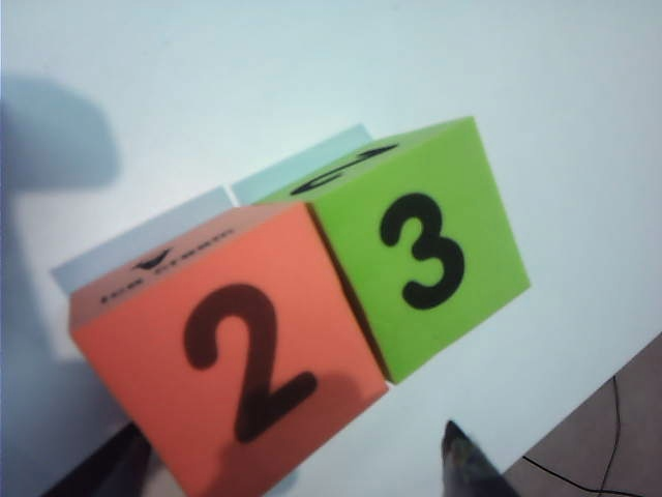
> Checking: how far is the point at (x=432, y=166) from my camera right now? Round it. Don't use digits.
eleven centimetres
> Checking: how far is the point at (x=576, y=282) from my camera right now? Round it. Don't use digits.
twenty-one centimetres
> Checking: how far is the point at (x=621, y=23) from my camera right now? Round it. Don't use digits.
twenty-one centimetres
